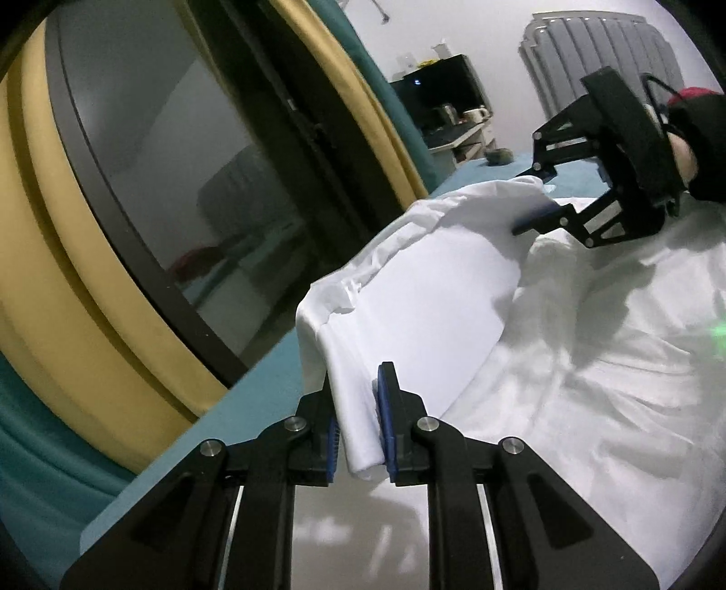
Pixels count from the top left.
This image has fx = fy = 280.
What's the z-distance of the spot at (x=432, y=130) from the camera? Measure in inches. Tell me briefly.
The z-distance from the camera to the spot at (x=432, y=130) is 51.2in.
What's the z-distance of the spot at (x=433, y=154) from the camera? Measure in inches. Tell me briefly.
The z-distance from the camera to the spot at (x=433, y=154) is 39.3in.
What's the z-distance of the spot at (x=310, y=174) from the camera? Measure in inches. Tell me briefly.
The z-distance from the camera to the spot at (x=310, y=174) is 40.7in.
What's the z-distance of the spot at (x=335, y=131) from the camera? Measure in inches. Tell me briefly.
The z-distance from the camera to the spot at (x=335, y=131) is 35.6in.
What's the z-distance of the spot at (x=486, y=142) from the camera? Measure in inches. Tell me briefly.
The z-distance from the camera to the spot at (x=486, y=142) is 49.4in.
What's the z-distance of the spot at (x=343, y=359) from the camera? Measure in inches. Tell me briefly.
The z-distance from the camera to the spot at (x=343, y=359) is 4.2in.
